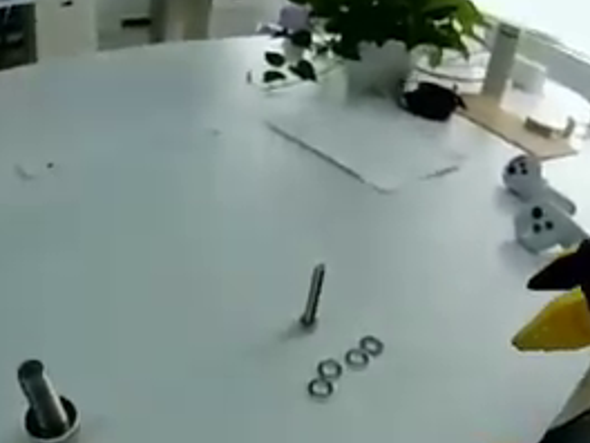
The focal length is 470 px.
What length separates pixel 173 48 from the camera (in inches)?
44.48

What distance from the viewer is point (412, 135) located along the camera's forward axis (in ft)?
2.614

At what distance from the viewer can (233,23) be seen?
3.194 metres

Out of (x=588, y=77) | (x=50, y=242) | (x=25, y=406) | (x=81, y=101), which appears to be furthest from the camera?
(x=588, y=77)

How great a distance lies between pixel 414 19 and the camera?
83.9 centimetres

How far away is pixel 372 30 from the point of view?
2.841 ft

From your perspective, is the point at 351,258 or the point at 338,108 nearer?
the point at 351,258

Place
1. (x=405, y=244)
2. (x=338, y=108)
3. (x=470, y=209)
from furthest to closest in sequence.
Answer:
(x=338, y=108) > (x=470, y=209) > (x=405, y=244)

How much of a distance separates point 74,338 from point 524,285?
446 mm

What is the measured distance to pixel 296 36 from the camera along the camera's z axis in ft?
2.920

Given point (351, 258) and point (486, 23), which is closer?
point (351, 258)

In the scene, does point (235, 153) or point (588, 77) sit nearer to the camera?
point (235, 153)

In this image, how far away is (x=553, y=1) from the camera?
2.101 metres

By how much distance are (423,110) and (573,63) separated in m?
1.808

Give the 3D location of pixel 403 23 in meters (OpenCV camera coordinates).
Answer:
(0.208, -0.388, 0.848)

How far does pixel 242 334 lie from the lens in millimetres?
360

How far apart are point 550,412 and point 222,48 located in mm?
1115

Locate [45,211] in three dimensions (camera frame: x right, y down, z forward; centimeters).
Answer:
(-27.0, -1.7, 46.5)

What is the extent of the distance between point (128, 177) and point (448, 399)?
0.427 m

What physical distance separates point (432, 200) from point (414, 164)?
0.340ft

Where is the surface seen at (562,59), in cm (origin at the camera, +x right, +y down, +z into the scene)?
(140.7, -90.1, 213.0)

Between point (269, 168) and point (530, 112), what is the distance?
2.890 ft

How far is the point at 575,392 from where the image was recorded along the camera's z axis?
366mm
